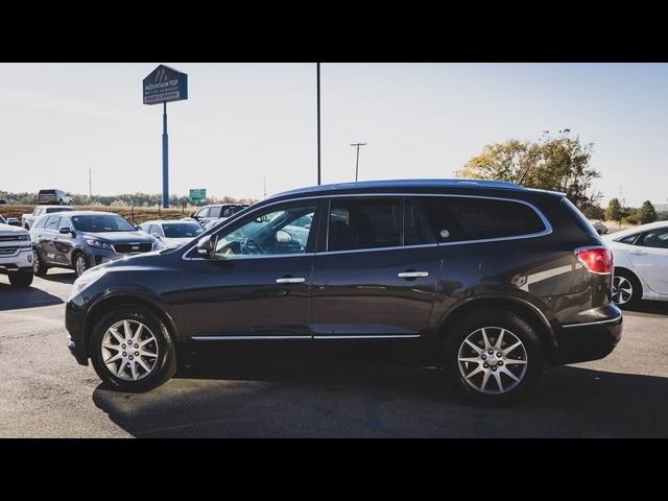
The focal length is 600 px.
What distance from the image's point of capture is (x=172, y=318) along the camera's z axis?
5.26 m

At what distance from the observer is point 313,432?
431 cm

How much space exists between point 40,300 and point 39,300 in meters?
0.02

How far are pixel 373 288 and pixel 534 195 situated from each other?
160 cm

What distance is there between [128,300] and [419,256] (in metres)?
2.60

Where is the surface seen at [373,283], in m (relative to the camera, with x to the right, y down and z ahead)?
(0.32, 0.27, 4.95)

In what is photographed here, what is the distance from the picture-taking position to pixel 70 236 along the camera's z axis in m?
14.4

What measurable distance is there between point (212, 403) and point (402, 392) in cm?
165

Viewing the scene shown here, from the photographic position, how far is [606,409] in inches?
189

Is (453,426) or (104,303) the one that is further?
(104,303)

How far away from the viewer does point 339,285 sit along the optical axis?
5000 mm

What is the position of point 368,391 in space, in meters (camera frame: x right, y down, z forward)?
(0.31, 1.26, 5.33)

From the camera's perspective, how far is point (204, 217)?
24.6 meters

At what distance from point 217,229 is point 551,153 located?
44.3 m

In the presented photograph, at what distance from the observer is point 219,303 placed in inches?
204

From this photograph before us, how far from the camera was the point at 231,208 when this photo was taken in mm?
24719

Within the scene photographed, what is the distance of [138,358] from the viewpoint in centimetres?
534

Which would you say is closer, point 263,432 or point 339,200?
point 263,432

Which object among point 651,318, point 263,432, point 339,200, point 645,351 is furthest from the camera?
point 651,318

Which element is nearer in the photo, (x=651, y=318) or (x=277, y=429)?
(x=277, y=429)

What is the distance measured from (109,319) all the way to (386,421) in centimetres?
265

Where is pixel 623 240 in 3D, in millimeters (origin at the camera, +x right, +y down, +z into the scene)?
(4811, -165, 9914)

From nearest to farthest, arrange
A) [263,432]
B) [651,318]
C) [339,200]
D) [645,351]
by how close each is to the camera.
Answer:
[263,432], [339,200], [645,351], [651,318]
